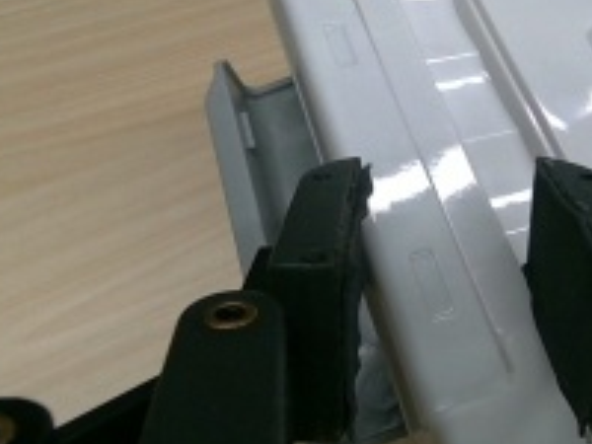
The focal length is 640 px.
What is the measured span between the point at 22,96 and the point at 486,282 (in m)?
0.25

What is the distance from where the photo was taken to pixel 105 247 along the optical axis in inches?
10.19

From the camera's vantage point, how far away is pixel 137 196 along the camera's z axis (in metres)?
0.27

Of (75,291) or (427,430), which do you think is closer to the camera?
(427,430)

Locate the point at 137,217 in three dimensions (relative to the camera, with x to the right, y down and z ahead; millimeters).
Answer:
(-61, -2, 265)

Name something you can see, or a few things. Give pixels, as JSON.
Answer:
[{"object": "grey latch", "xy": [253, 164]}]

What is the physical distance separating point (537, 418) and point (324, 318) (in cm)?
4.0

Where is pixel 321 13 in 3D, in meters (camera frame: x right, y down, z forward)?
(0.007, -0.054, 0.164)

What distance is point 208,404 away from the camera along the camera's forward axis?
0.06 m

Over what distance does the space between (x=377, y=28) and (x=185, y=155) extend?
0.14m

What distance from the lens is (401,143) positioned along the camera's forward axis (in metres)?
0.14

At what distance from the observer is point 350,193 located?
0.10 metres

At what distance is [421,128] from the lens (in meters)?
0.14

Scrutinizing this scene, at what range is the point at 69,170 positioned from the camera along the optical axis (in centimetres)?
27.7

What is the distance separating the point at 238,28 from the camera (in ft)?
1.03

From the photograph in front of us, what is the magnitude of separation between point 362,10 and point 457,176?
0.06 meters

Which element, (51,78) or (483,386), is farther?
(51,78)

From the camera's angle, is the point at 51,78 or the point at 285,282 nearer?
the point at 285,282
